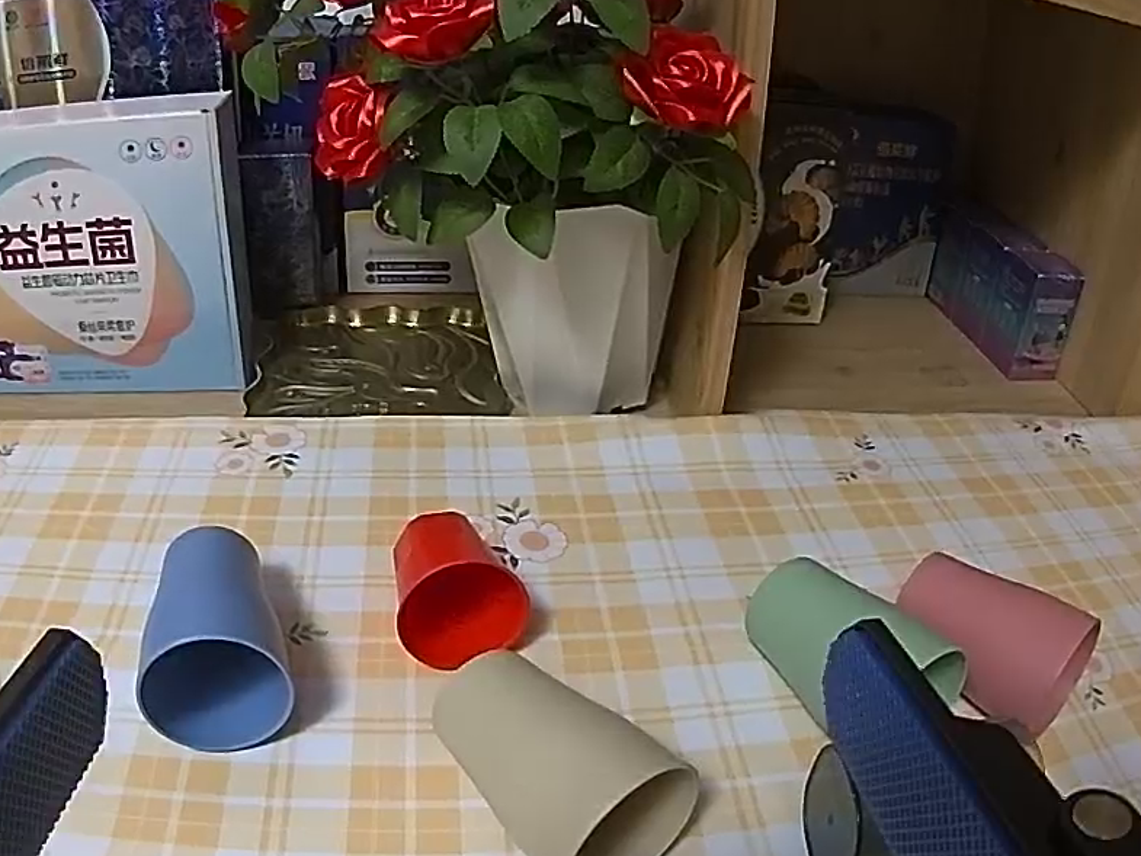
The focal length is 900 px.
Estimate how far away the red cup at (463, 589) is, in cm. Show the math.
Real size ≈ 6.4 cm
Endpoints: (398, 592), (523, 587)
Apparent size = √((523 - 398)² + (592 - 587)²) = 125 px
Distance from the camera = focal length · real size / apparent size = 900 · 6.4 / 125 = 46.1 cm
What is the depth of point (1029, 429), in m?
0.630
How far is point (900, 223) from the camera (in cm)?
85.8
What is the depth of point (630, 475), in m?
0.582
